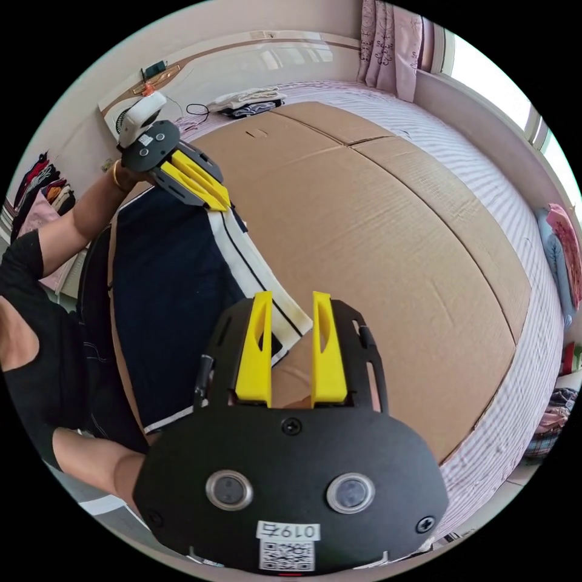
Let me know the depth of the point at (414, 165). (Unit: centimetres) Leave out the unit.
59.1
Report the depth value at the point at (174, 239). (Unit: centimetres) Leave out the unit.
51.5
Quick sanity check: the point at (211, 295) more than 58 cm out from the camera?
No.
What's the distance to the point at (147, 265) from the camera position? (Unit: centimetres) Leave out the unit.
50.0
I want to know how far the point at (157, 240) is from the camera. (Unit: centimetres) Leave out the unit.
52.4
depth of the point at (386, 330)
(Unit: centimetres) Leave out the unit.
40.3
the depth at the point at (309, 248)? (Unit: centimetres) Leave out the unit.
49.0
